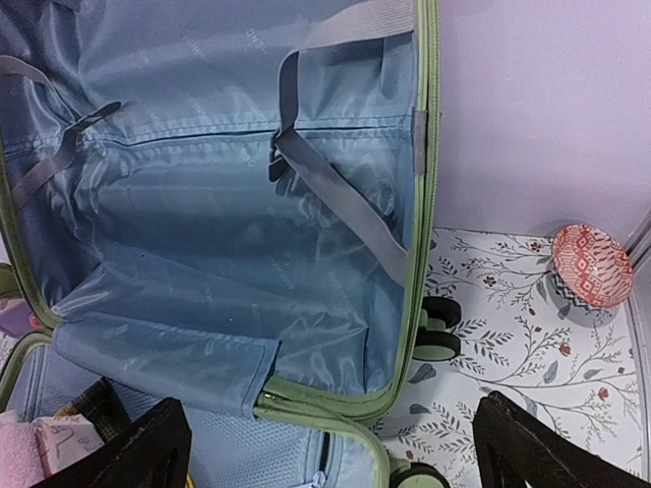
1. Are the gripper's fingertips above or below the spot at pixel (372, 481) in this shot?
above
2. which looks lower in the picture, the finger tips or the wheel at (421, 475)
the wheel at (421, 475)
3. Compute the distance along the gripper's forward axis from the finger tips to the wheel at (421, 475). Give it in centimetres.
5.4 centimetres
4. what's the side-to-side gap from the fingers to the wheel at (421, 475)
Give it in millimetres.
67 millimetres to the right
